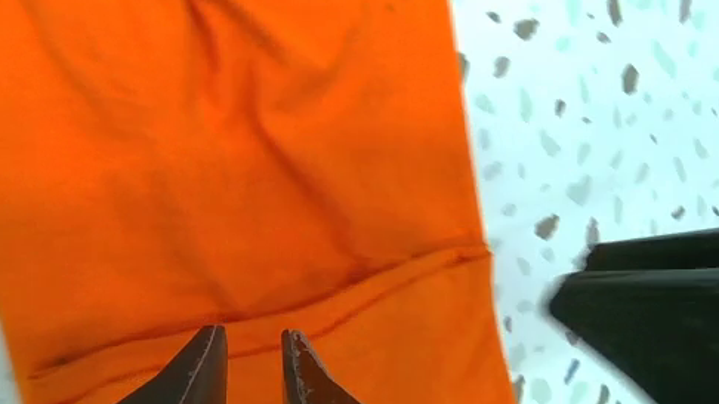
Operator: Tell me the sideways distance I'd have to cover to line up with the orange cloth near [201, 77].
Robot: Left by 0.9 in
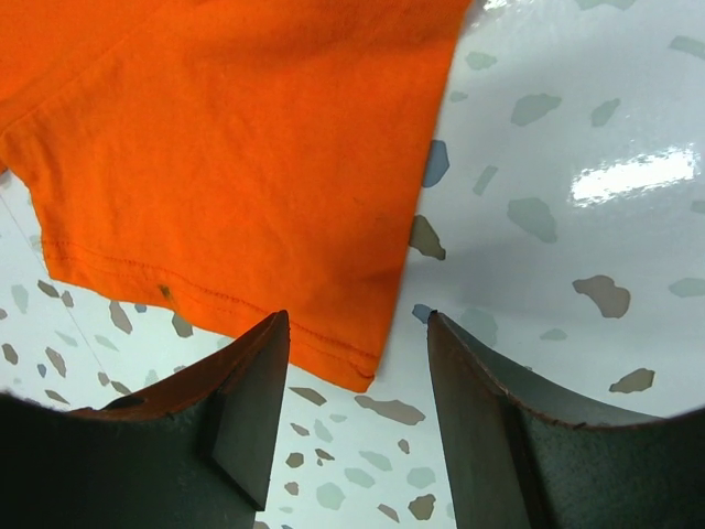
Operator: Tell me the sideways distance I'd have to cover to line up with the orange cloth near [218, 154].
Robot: Left by 2.1 in
